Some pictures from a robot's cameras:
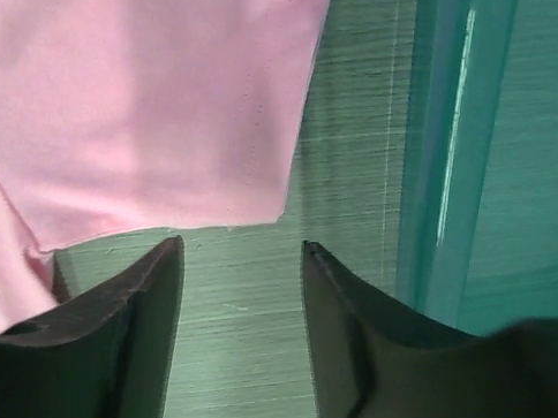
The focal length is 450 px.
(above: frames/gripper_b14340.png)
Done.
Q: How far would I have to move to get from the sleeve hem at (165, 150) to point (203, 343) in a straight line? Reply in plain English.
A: The 3D distance between the sleeve hem at (165, 150) and point (203, 343) comes to 11 centimetres.
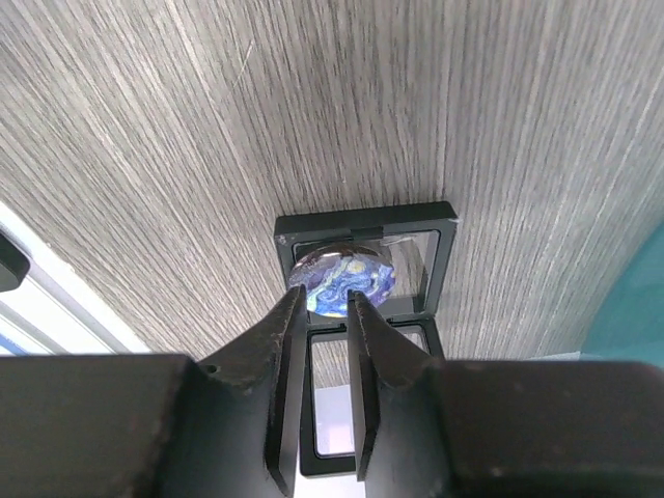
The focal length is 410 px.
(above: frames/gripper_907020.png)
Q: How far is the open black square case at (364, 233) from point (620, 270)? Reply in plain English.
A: A straight line from the open black square case at (364, 233) to point (620, 270) would be 14 centimetres long.
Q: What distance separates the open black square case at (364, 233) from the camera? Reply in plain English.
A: From the lens, the open black square case at (364, 233) is about 15 centimetres away.
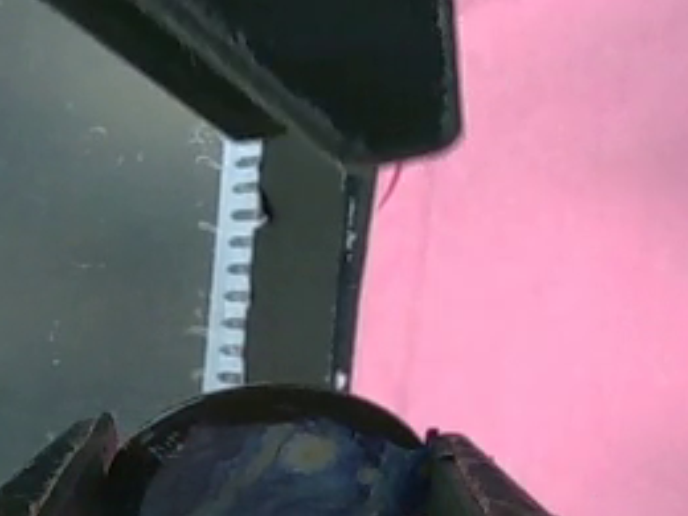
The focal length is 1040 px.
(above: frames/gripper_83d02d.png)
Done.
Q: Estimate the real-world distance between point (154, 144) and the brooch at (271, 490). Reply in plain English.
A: The estimated distance from the brooch at (271, 490) to point (154, 144) is 35 centimetres.
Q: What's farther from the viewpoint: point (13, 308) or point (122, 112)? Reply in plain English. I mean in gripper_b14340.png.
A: Comparing point (122, 112) and point (13, 308), the more distant object is point (13, 308).
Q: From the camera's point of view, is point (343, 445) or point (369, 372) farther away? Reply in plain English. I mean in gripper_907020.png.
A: Between point (369, 372) and point (343, 445), the greater distance from the camera belongs to point (343, 445).
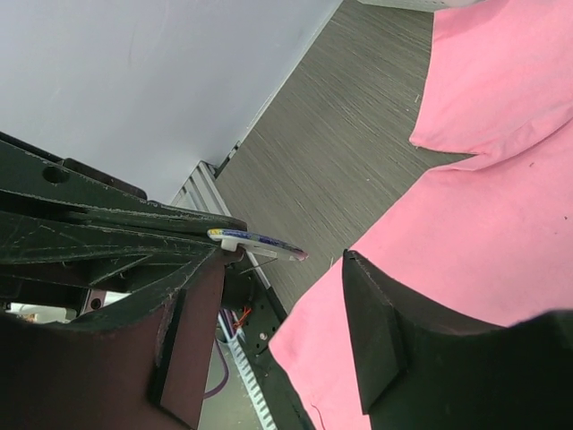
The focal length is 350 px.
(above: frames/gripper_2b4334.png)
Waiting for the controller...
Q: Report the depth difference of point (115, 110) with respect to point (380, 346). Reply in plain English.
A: The distance from the camera to point (115, 110) exceeds that to point (380, 346) by 51 centimetres.
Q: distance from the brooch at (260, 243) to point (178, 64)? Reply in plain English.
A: A straight line from the brooch at (260, 243) to point (178, 64) would be 55 centimetres long.
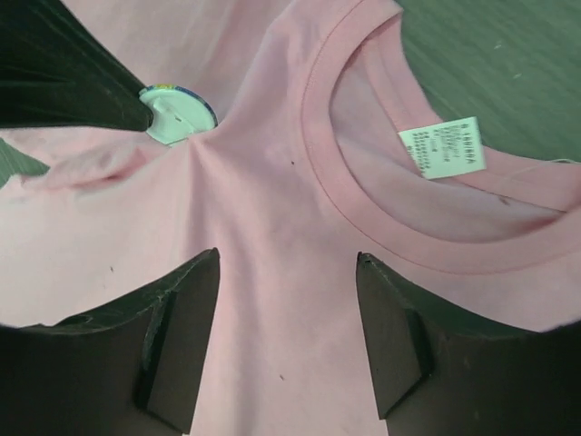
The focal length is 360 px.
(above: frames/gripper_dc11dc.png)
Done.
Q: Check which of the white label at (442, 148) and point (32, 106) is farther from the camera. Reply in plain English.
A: From the camera's viewpoint, the farther of the white label at (442, 148) and point (32, 106) is the white label at (442, 148).
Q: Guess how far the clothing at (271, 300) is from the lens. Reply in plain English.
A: In camera coordinates, the clothing at (271, 300) has a depth of 22 centimetres.
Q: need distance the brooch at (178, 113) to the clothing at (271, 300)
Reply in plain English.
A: Measured in 3D, the distance from the brooch at (178, 113) to the clothing at (271, 300) is 12 centimetres.
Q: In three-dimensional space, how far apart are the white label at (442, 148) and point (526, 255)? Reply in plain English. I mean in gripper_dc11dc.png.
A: Taking depth into account, the white label at (442, 148) and point (526, 255) are 7 centimetres apart.
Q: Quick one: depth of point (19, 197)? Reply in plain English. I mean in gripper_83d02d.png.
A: The distance from the camera to point (19, 197) is 52 centimetres.
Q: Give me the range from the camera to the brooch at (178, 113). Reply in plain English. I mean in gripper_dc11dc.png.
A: The brooch at (178, 113) is at a depth of 18 centimetres.
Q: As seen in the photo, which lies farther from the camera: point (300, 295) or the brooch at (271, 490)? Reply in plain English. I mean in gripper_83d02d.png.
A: Measured from the camera, the farther of point (300, 295) and the brooch at (271, 490) is point (300, 295).
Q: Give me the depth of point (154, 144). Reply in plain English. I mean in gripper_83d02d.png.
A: The range from the camera to point (154, 144) is 46 centimetres.
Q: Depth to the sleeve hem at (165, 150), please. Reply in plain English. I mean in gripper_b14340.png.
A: Looking through the camera, the sleeve hem at (165, 150) is about 18 centimetres away.
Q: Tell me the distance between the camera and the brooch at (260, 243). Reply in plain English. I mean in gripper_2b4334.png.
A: Looking through the camera, the brooch at (260, 243) is about 14 centimetres away.
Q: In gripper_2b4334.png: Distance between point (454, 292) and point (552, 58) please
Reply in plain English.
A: The direct distance between point (454, 292) and point (552, 58) works out to 26 centimetres.
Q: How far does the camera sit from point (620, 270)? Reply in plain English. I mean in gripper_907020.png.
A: Point (620, 270) is at a depth of 20 centimetres.
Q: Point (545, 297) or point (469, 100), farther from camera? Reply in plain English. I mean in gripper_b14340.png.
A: Given point (545, 297) and point (469, 100), the farther one from the lens is point (545, 297).
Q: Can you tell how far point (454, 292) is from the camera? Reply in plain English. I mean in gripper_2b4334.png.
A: The scene depth at point (454, 292) is 36 centimetres.
